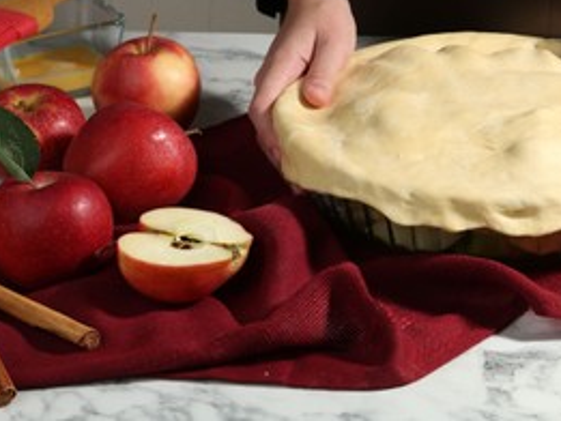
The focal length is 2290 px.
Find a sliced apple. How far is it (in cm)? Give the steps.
Location: (181, 254)
Endpoints: (119, 265), (252, 241)
Size in pixels = √((252 - 119)² + (265 - 241)²) = 135 px
Actual size ≈ 7.7 cm
Distance = focal length × actual size / size in pixels = 2290 × 7.7 / 135 = 130.6 cm
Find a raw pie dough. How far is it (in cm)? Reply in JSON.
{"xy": [484, 136], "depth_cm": 135.8}
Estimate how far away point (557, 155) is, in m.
1.329
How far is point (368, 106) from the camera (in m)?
1.390
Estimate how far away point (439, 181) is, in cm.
130.6
